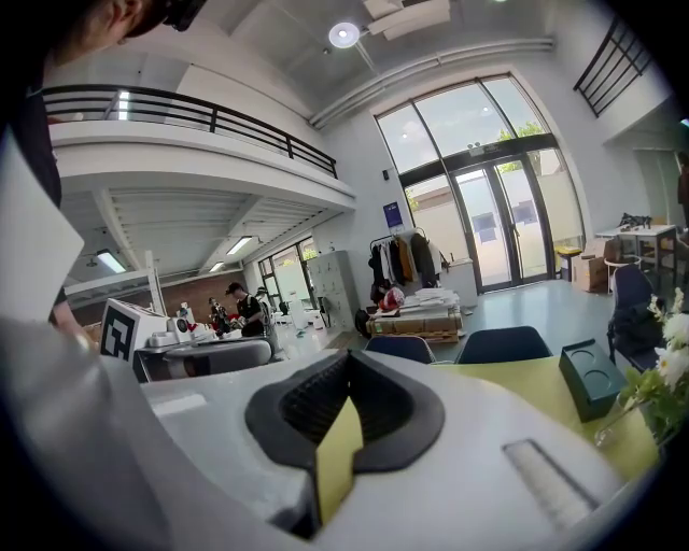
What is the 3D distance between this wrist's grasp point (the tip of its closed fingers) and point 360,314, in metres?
2.546

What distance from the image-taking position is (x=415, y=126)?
264.3 centimetres

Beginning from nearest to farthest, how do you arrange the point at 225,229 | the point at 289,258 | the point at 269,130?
the point at 269,130
the point at 225,229
the point at 289,258

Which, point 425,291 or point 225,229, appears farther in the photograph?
point 225,229

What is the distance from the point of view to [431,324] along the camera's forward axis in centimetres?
184.3

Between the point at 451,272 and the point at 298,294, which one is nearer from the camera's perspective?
the point at 451,272

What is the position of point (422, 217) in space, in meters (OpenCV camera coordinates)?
(1.455, -1.075, 3.017)

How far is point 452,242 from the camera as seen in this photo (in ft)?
9.157

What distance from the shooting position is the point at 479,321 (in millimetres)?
1882

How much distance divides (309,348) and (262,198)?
277.9 centimetres

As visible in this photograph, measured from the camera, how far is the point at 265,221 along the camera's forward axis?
3209 mm

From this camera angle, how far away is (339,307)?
11.372 ft

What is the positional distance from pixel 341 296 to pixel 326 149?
3.547 metres

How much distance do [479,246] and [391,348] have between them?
3.017 meters

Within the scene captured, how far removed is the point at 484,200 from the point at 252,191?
147.29 inches

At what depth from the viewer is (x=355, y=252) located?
354.0 cm

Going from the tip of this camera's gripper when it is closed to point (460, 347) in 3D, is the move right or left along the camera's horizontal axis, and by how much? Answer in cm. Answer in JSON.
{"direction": "right", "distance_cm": 127.7}

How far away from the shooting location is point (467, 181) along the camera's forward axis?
8.055ft

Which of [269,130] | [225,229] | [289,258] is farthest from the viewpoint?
[289,258]

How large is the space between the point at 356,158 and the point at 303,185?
177.0 centimetres

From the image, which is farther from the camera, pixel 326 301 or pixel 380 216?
pixel 326 301

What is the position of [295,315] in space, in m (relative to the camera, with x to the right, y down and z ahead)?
(-1.512, 1.237, 4.339)

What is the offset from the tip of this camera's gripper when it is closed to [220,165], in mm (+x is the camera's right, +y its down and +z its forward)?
(-1262, -1097, 1070)

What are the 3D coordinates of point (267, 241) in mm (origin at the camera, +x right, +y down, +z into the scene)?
(-2548, -933, 4700)

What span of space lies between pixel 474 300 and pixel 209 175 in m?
3.858

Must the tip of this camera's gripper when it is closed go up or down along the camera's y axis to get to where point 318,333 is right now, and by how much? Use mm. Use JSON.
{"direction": "down", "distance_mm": 1407}

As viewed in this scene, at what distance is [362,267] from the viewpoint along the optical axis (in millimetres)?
3514
